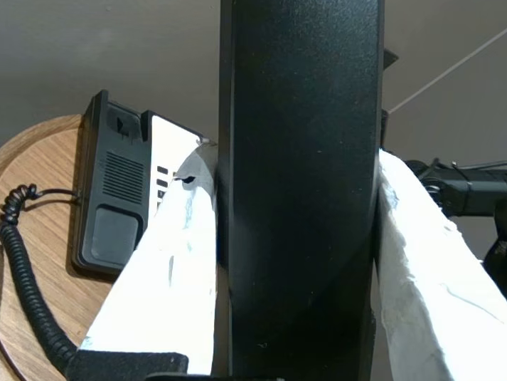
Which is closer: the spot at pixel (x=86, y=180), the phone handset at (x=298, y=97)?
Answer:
the phone handset at (x=298, y=97)
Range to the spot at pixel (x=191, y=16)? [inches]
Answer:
about 23.4 inches
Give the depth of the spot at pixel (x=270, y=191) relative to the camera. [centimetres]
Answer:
about 9.4 centimetres
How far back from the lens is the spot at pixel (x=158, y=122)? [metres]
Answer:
about 0.570 metres
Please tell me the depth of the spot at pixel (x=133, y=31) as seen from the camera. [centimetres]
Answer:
about 57.9 centimetres
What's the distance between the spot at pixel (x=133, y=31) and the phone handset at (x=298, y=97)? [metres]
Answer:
about 0.545 metres
